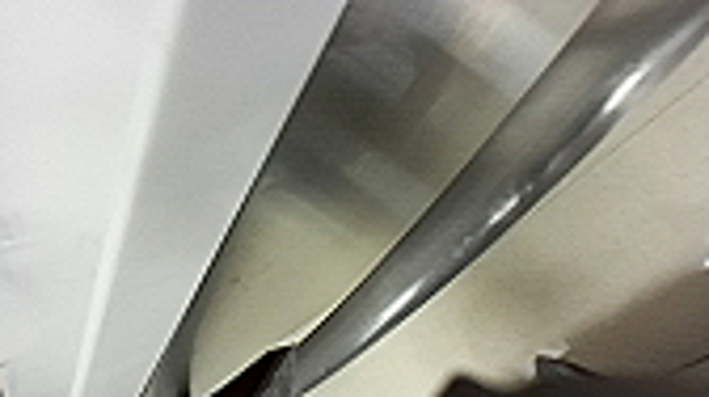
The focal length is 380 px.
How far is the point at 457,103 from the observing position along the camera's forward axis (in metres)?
0.13

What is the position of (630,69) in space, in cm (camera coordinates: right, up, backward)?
(8.4, 3.9, -11.4)

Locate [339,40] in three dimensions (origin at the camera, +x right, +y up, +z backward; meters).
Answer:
(-0.003, 0.038, -0.092)

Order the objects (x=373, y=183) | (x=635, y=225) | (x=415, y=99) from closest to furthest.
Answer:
(x=415, y=99) < (x=373, y=183) < (x=635, y=225)

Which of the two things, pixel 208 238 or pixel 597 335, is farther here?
pixel 597 335

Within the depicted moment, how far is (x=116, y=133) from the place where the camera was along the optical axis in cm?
9.0

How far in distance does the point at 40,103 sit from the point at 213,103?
0.06 meters

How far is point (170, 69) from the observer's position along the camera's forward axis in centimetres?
7.6

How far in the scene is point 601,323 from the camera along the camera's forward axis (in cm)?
80.0

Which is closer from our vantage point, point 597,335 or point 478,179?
point 478,179

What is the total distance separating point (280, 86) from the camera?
0.298 ft

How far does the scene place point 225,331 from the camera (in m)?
0.21

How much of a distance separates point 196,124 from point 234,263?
75mm

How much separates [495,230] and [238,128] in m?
0.11

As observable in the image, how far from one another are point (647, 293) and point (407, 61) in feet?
2.87

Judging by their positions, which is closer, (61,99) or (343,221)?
(61,99)

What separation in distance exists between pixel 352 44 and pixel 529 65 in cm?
6.1

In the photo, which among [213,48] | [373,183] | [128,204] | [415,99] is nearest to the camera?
[213,48]

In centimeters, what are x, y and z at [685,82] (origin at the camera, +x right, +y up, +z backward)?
(57.6, 20.1, -65.8)

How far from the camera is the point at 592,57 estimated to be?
11.6 cm

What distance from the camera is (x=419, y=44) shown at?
0.11 meters

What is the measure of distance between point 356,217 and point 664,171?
781mm

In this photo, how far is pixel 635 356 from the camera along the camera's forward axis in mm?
746
